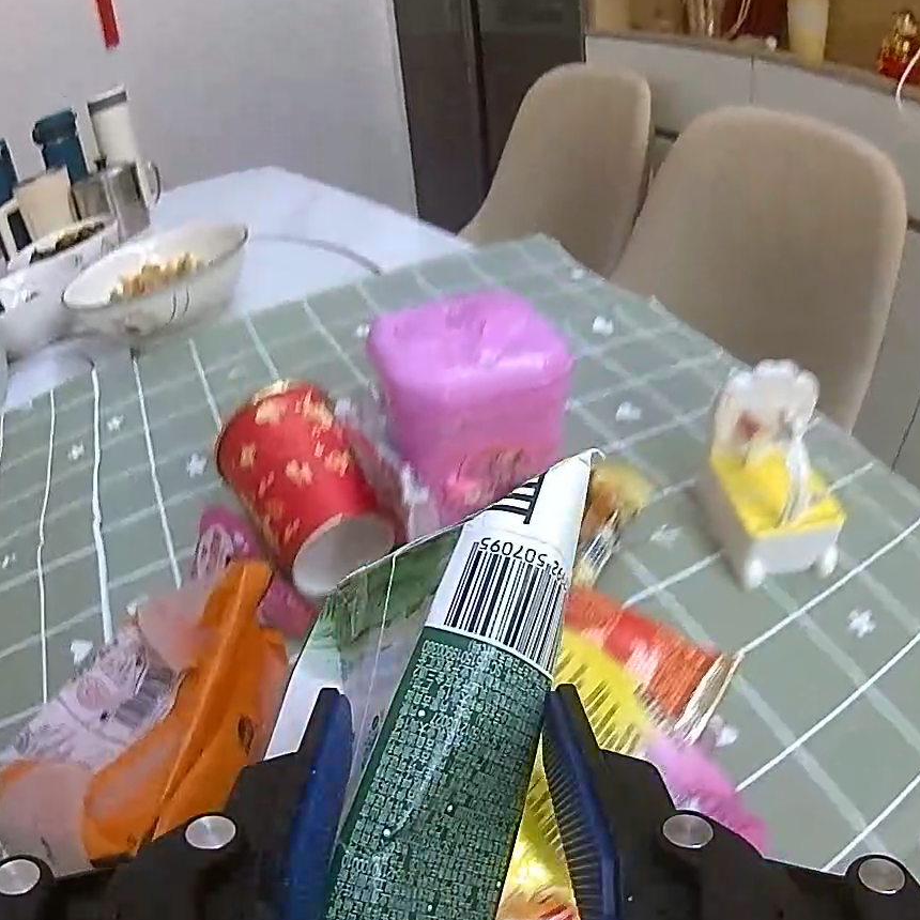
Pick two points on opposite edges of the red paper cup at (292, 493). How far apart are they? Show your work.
Real size ≈ 5.3 cm
Endpoints: (252, 519), (352, 455)
Size in the image = √((352 − 252)² + (519 − 455)²) = 119 px
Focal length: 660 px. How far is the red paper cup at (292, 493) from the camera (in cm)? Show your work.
Depth = focal length × real size / size in the image = 660 × 5.3 / 119 = 29.4 cm
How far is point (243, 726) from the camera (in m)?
0.210
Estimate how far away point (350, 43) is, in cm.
155.3
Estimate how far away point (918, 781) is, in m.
0.207
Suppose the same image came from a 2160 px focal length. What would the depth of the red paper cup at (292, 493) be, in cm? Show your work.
Depth = focal length × real size / size in the image = 2160 × 5.3 / 119 = 96.2 cm
